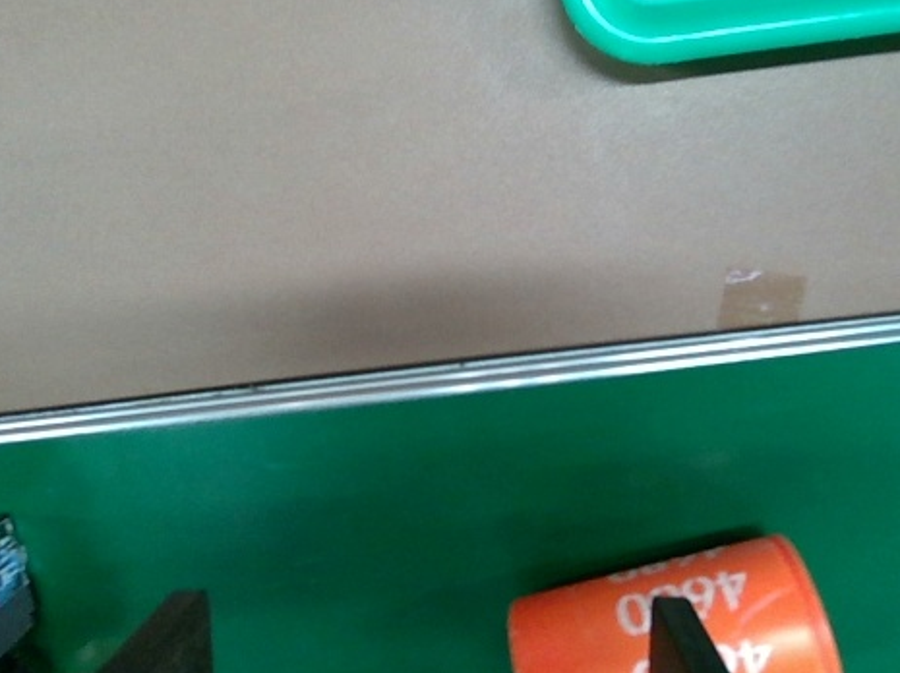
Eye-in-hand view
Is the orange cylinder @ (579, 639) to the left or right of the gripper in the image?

right

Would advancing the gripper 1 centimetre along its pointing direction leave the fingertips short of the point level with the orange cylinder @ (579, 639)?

yes

